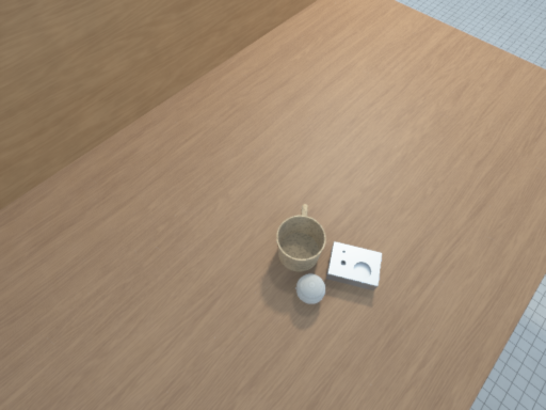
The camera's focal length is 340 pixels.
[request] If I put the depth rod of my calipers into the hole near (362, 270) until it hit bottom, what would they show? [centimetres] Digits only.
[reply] 0.7
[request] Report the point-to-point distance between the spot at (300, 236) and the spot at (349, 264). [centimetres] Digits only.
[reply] 9.0
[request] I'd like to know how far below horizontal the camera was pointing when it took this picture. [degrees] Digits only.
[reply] 61
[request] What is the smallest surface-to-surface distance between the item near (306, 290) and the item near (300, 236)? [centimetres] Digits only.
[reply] 1.2
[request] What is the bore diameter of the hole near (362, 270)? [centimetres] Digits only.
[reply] 2.7
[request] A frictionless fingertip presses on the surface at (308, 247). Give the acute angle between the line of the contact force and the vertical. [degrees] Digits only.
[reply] 0
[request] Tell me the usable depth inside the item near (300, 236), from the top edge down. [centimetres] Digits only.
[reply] 5.2
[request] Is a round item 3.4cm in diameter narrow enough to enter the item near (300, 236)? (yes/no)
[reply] yes
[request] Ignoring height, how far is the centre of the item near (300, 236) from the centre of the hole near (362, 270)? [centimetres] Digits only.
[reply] 10.0
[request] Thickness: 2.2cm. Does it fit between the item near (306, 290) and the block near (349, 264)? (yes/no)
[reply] no
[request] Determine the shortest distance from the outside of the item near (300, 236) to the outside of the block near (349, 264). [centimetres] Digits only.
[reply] 1.6
